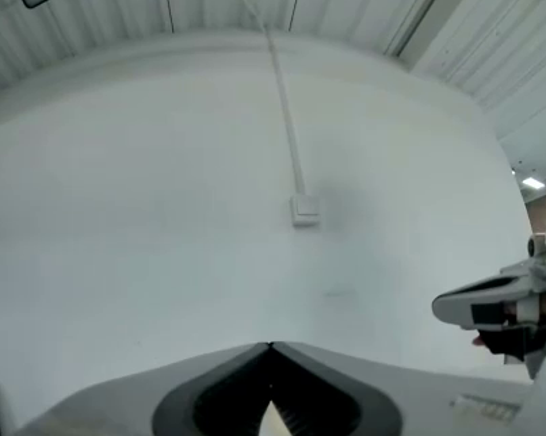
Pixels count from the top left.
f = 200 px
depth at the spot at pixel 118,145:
0.613 m
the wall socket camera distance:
0.597 m
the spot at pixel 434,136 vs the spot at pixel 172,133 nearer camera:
The spot at pixel 172,133
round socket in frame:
No
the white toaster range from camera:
Not visible
